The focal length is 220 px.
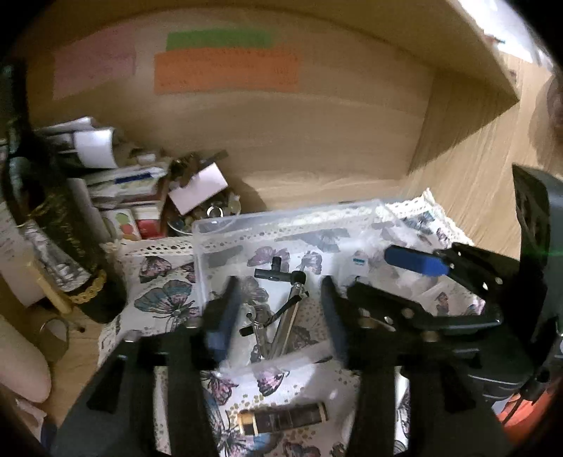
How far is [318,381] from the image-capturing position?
0.165 metres

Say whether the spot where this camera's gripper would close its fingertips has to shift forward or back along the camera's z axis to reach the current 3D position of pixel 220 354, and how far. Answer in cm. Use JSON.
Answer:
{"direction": "back", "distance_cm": 5.6}

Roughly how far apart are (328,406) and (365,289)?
12.7cm

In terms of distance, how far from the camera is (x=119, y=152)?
0.656 ft

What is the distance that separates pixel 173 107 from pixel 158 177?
0.389 feet

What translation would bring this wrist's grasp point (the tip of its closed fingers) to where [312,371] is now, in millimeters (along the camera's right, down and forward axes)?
(29, 104, 42)

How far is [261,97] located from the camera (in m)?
0.267

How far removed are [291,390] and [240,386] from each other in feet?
0.152

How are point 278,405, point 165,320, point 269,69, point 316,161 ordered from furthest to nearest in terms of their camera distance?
1. point 316,161
2. point 269,69
3. point 165,320
4. point 278,405

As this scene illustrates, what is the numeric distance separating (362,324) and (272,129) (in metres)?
0.299

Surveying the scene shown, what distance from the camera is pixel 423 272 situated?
147 mm

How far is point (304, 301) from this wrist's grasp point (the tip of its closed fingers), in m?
0.122

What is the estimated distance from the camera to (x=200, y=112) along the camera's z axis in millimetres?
252

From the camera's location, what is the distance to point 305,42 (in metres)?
0.224

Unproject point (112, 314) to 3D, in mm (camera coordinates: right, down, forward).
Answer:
(-192, 100, 175)

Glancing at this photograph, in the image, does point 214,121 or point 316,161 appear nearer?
point 214,121

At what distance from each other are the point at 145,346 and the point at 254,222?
0.633 ft

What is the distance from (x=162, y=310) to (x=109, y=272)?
77mm

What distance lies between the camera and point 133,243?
0.210 m

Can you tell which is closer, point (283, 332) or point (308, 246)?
point (283, 332)

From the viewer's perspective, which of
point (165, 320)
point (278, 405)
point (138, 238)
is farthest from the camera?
point (138, 238)

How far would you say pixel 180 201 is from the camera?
24.6cm

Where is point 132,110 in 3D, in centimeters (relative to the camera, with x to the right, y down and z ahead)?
(-20.2, -15.8, 20.9)

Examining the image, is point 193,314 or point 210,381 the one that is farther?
point 193,314

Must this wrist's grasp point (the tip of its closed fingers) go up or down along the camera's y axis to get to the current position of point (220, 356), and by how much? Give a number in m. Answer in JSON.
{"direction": "down", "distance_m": 0.018}

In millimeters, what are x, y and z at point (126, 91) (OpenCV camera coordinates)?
(-206, -180, 189)

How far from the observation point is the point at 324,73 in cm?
26.6
